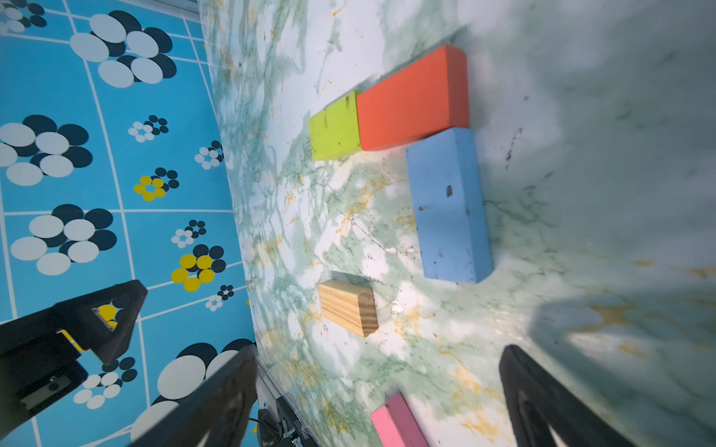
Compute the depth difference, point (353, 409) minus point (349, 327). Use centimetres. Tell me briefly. Around 4.4 cm deeper.
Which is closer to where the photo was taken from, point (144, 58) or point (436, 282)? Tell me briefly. Point (436, 282), I think.
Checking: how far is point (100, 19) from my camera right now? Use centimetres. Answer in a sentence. That's 48.2 cm.
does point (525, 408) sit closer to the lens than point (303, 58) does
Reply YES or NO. YES
